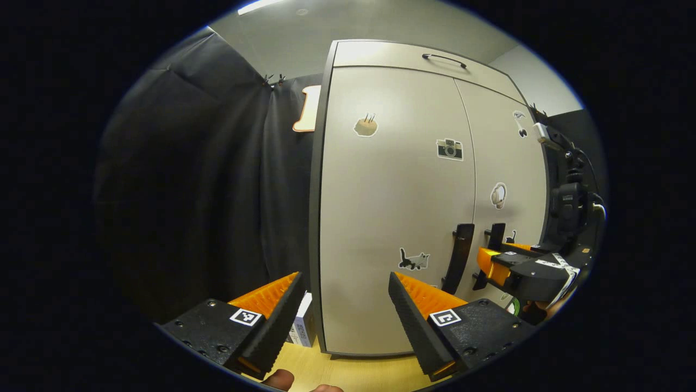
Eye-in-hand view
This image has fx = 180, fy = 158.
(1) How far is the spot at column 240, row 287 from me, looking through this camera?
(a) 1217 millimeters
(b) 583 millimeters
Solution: (b)
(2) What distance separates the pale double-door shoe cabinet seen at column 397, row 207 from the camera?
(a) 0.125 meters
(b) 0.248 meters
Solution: (b)
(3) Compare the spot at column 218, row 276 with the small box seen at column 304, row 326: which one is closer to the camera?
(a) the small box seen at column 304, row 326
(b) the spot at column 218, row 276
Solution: (a)
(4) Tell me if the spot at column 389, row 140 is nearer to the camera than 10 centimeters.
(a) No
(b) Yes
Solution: (a)
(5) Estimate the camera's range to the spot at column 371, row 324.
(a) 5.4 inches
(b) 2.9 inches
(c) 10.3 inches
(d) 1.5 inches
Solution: (c)
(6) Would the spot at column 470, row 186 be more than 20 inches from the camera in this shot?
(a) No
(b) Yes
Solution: (a)
